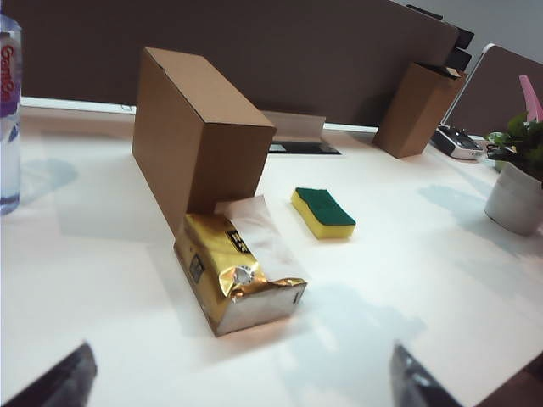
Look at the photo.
I need the length of the sponge @ (328, 222). I need it in mm. Answer: 116 millimeters.
Find the distance between the brown cardboard box @ (202, 140) and the bottle @ (10, 30). I need it in mm. Answer: 192 millimeters.
Along the viewing direction, how far away is the bottle @ (10, 30), in mm? Answer: 340 millimeters.
The sponge @ (328, 222) or the brown cardboard box @ (202, 140), which one's closer? Answer: The brown cardboard box.
